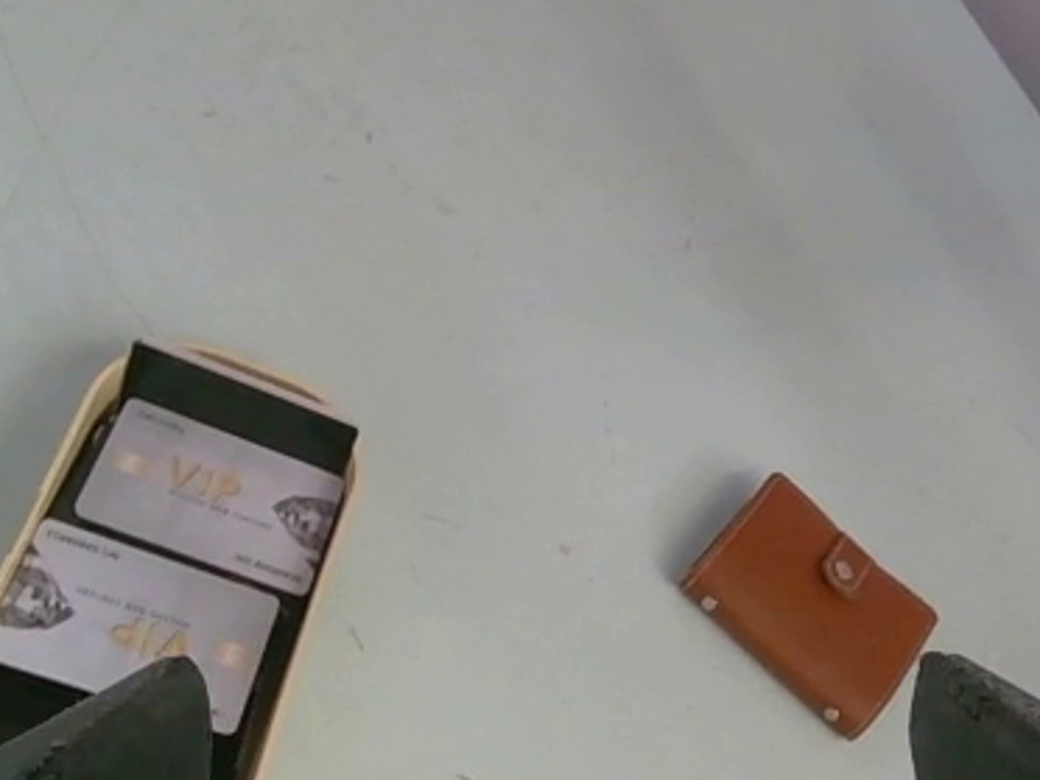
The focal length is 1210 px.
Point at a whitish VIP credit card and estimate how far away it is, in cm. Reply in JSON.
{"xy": [107, 610], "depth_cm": 40.4}
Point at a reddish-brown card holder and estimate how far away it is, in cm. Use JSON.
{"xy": [789, 585], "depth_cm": 53.6}
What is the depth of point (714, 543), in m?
0.536
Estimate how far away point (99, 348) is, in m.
0.481
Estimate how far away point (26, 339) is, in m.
0.471
